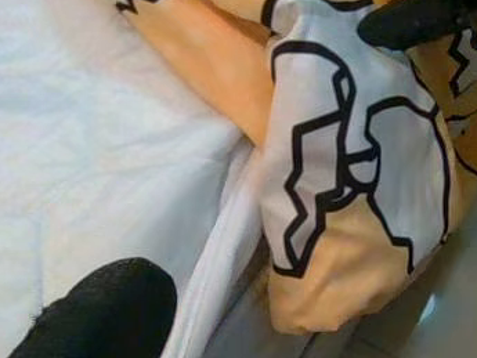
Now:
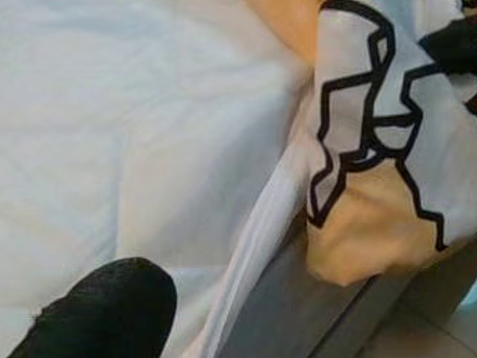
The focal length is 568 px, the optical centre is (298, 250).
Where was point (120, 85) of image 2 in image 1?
[36, 164]
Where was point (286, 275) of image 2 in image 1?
[233, 341]
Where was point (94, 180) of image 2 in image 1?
[15, 270]
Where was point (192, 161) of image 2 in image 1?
[120, 239]
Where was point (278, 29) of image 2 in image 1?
[199, 93]
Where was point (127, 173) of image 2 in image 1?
[51, 259]
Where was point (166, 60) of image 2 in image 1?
[84, 133]
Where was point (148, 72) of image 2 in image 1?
[66, 148]
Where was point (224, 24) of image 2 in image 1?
[143, 91]
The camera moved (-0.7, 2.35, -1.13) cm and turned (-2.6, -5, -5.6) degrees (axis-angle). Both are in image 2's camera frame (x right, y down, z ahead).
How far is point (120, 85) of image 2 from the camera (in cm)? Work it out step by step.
In image 1: (36, 164)
Lens distortion: small
Without the rotation = (36, 164) rotated by (2.6, 5, 5.6) degrees = (102, 119)
Disparity in y = 119 - 85 = 34 px
Pixels from centre = 119 - 250 = -131 px
Depth = (focal length · move down - pixels from centre · move ahead) / disparity = (568 · 2.35 - (-131) · (-1.13)) / 34 = (1334.8 - 148.03) / 34 = 1186.77 / 34 = 34.9 cm
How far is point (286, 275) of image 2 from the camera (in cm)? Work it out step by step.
In image 1: (233, 341)
Lens distortion: small
Without the rotation = (233, 341) rotated by (2.6, 5, 5.6) degrees = (276, 310)
Disparity in y = 310 - 275 = 35 px
Pixels from centre = 310 - 250 = 60 px
Depth = (focal length · move down - pixels from centre · move ahead) / disparity = (568 · 2.35 - 60 · (-1.13)) / 35 = (1334.8 - (-67.8)) / 35 = 1402.6 / 35 = 40.1 cm
